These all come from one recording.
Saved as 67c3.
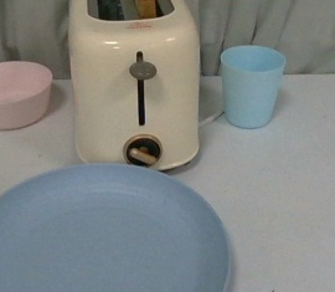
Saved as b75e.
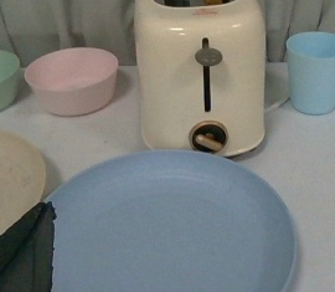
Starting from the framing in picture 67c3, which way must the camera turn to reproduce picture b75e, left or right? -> Left.
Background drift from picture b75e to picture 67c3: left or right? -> Left.
